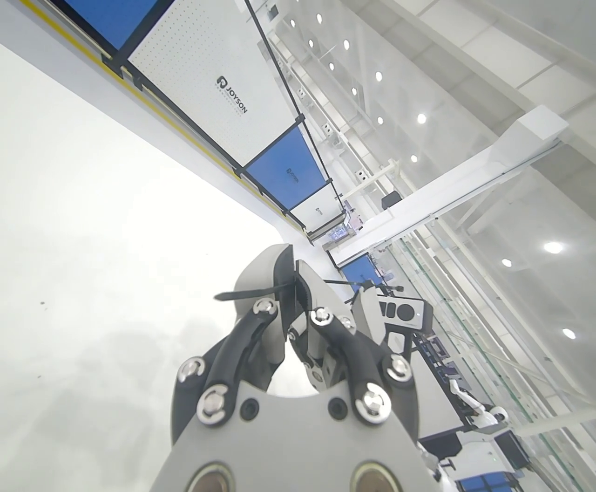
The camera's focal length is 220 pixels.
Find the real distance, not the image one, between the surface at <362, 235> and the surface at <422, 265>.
Between the surface at <362, 235> and the surface at <422, 265>, the distance is 8.4 feet.

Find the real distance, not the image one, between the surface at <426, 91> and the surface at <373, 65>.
Between the surface at <426, 91> and the surface at <373, 65>, the distance is 4.4 feet.

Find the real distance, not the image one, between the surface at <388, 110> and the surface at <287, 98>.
Between the surface at <388, 110> and the surface at <287, 98>, the distance is 10.7 feet.

